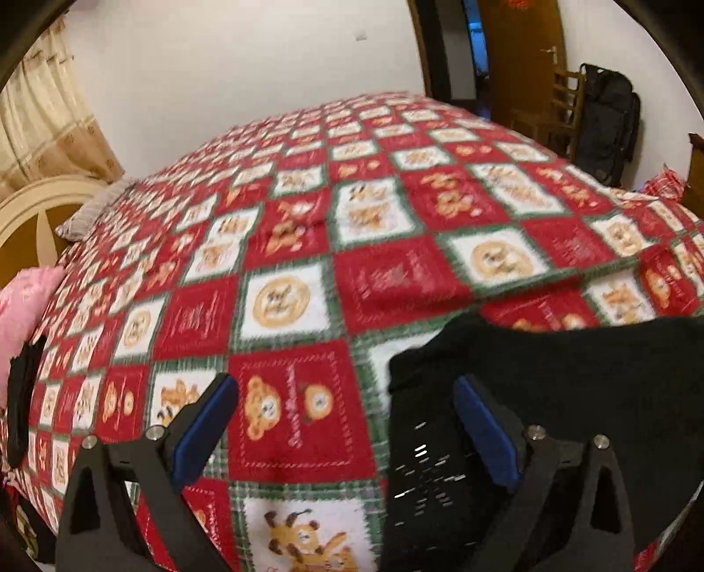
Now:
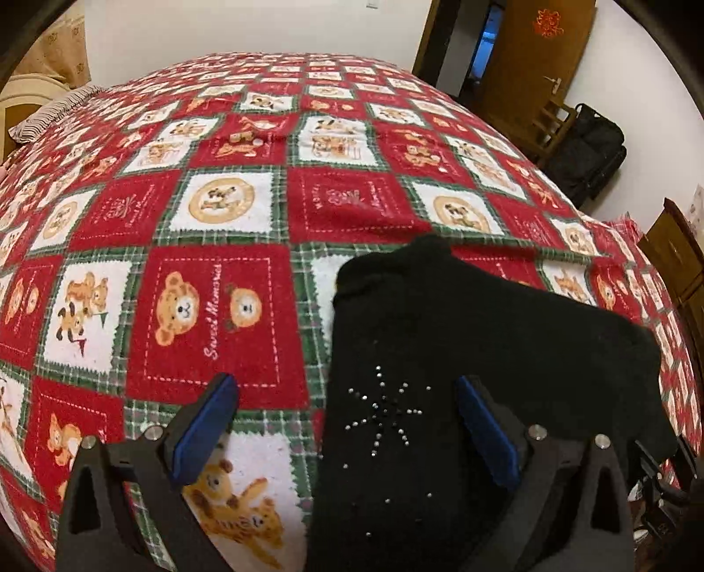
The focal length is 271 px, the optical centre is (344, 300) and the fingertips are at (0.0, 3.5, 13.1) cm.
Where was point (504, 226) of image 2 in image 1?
[545, 256]
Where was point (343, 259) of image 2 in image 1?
[396, 345]
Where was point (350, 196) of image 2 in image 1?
[394, 274]
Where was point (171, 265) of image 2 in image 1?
[250, 370]
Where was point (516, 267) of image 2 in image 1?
[561, 301]
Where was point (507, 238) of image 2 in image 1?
[547, 275]
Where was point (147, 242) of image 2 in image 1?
[224, 351]
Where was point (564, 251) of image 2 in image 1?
[609, 263]
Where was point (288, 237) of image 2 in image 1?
[345, 331]
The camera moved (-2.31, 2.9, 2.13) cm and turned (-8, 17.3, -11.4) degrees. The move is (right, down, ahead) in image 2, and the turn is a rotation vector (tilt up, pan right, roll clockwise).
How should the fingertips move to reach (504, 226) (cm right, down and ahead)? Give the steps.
Same point in image 1: (545, 256)
Lens distortion: too large to triangulate
Depth by eye ≈ 20.7 cm
Right of the camera ≈ 14.5 cm
Down from the camera ≈ -6.7 cm
Offset = (right, down, depth) − fingertips = (14.5, -6.7, 20.7) − (0.0, 3.5, 13.1) = (14.5, -10.2, 7.6) cm
Between the fingers? no
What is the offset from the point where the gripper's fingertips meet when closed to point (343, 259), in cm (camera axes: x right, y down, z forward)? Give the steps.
Same point in image 1: (396, 345)
Lens distortion: small
With the camera's turn undone = (396, 345) rotated by (8, -17.3, 11.4) degrees = (308, 308)
Parallax in y = 308 − 259 = 49 px
Pixels from centre = 308 − 300 = 8 px
Depth = (focal length × move down − pixels from centre × move ahead) ÷ parallax = (271 × 2.9 − 8 × 2.13) ÷ 49 = (785.9 − 17.04) ÷ 49 = 768.86 ÷ 49 = 15.7 cm
Right of the camera = (x − centre x) × depth ÷ focal length = (343 − 344) × 15.7 ÷ 271 = -0.1 cm
Down from the camera = (y − centre y) × depth ÷ focal length = (259 − 300) × 15.7 ÷ 271 = -2.4 cm
Offset = (right, down, depth) − fingertips = (-0.1, -2.4, 15.7) − (0.0, 3.5, 13.1) = (-0.1, -5.9, 2.6) cm
Between the fingers? no
